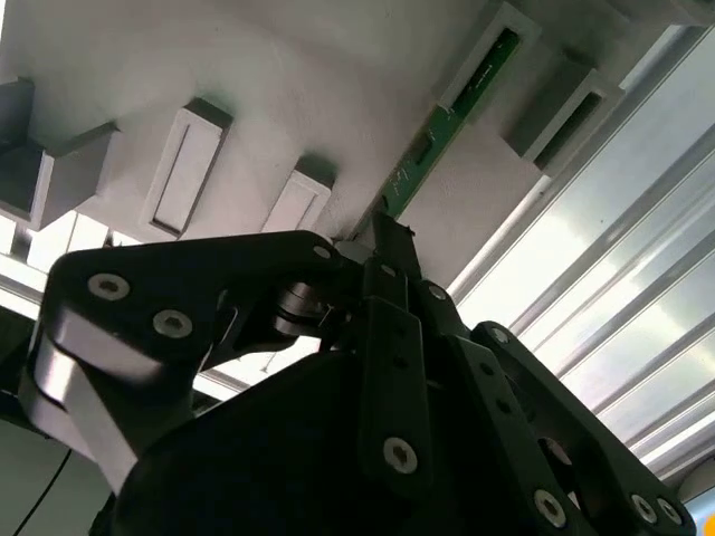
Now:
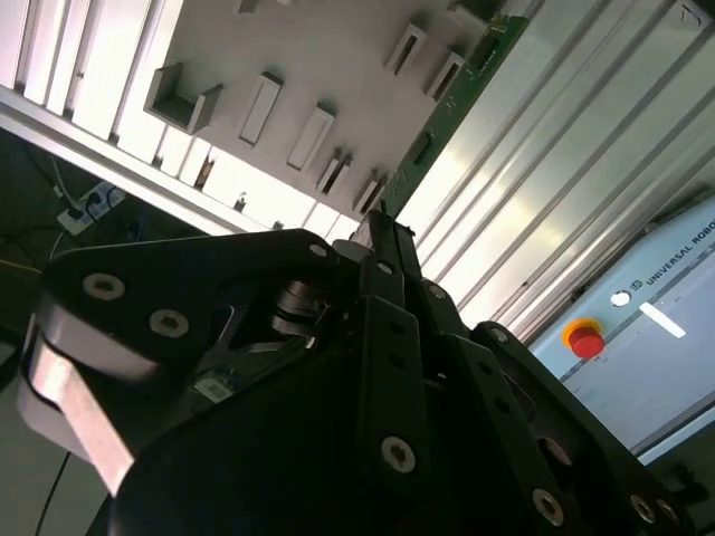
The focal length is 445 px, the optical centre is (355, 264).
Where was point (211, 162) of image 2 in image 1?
hidden
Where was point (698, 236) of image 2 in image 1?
out of view
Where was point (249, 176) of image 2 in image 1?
hidden
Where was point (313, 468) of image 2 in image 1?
on the gripper
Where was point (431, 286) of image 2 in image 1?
on the gripper
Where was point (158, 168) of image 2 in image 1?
[23, 260]
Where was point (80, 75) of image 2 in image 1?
out of view
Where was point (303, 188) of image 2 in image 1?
hidden
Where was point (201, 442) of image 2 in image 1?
on the gripper
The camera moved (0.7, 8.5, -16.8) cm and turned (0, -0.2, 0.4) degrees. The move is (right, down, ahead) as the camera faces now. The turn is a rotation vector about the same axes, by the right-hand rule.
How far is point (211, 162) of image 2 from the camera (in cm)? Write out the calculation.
In image 1: hidden, so can't triangulate
Depth ~ 38.8 cm
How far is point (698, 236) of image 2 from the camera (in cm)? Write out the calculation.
In image 1: out of view, so can't triangulate
Depth ~ 36.8 cm
